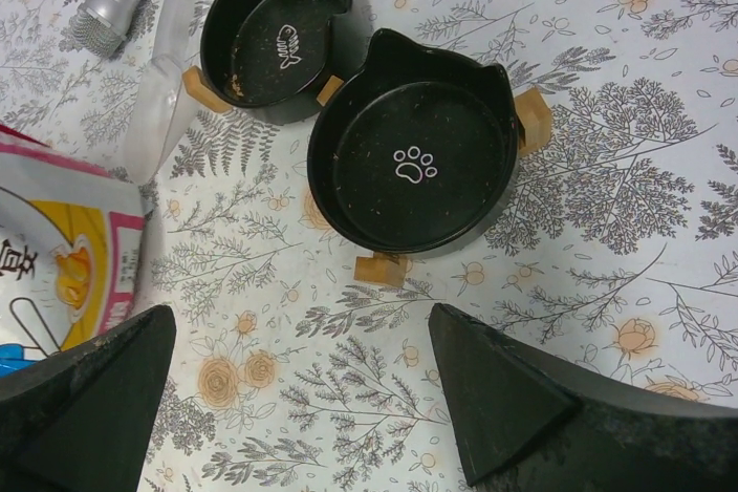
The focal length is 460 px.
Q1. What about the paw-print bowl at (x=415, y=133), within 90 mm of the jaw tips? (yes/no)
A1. no

